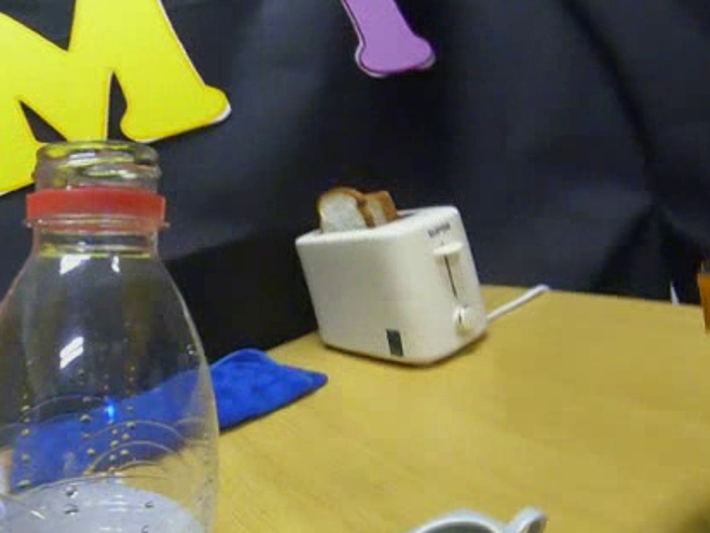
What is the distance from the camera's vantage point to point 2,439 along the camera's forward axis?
0.08 metres

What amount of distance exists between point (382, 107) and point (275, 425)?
1.817 ft

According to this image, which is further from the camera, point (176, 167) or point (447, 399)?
point (176, 167)

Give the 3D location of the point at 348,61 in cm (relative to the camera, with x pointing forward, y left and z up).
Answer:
(78.2, -2.0, 34.1)

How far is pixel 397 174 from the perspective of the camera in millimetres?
827

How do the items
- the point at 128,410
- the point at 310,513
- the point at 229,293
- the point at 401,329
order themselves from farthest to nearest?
the point at 229,293 > the point at 401,329 > the point at 310,513 > the point at 128,410

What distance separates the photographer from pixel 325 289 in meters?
0.64

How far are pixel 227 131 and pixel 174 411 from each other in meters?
0.64

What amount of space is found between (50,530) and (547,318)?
25.99 inches

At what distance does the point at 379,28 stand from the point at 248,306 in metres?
0.54

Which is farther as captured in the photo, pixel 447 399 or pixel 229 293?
pixel 229 293

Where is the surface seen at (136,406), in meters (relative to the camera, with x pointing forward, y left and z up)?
(0.091, 0.039, -0.029)

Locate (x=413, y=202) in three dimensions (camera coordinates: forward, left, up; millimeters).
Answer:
(843, -95, 110)

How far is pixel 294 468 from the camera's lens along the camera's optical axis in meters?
0.40

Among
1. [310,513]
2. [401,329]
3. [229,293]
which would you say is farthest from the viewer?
[229,293]

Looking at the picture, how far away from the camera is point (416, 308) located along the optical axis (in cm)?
54.2

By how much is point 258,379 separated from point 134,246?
0.49m

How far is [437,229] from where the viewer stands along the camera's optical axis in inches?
21.23

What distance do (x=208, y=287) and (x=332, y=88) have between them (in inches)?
14.65

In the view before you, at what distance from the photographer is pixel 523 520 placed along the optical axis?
0.21 m

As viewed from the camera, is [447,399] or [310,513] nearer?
[310,513]

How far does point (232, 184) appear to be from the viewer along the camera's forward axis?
2.224ft

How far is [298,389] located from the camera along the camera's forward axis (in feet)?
1.81
